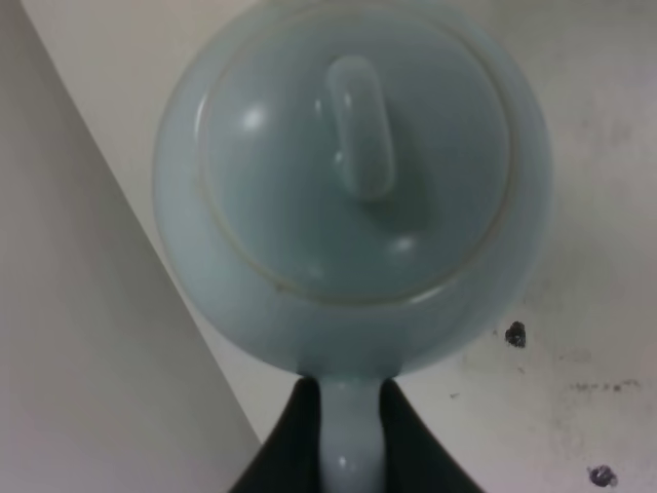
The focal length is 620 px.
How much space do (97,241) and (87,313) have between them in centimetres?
4.4

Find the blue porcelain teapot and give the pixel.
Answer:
(349, 175)

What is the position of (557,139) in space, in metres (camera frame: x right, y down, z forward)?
(0.070, -0.035, 0.196)

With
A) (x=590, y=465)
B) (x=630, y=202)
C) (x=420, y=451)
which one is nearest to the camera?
(x=420, y=451)

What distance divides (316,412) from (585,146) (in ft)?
0.43

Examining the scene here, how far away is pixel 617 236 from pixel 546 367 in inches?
2.44

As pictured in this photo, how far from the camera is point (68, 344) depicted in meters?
0.36

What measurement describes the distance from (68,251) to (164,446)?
5.27 inches

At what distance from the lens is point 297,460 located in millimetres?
91

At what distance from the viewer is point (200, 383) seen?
41.4cm

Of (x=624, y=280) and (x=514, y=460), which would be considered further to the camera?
(x=514, y=460)

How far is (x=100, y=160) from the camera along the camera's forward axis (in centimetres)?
37.9

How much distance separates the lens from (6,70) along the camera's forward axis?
0.36m

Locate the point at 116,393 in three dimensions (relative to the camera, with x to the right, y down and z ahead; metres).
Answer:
(-0.131, 0.086, 0.377)

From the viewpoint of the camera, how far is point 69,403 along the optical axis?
358mm

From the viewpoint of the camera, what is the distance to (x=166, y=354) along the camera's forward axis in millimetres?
401

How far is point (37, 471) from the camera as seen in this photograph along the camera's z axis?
1.119 feet

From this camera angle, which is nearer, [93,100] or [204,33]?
[204,33]
